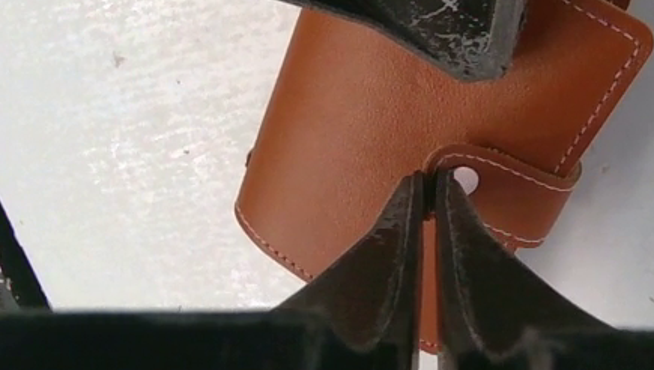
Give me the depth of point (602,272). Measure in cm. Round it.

approximately 17 centimeters

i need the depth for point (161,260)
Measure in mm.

approximately 250 millimeters

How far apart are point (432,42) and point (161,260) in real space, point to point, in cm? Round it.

approximately 16 centimeters

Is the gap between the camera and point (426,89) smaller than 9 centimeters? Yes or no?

no

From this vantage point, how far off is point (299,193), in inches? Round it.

approximately 7 inches

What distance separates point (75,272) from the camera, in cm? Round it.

approximately 28 centimeters

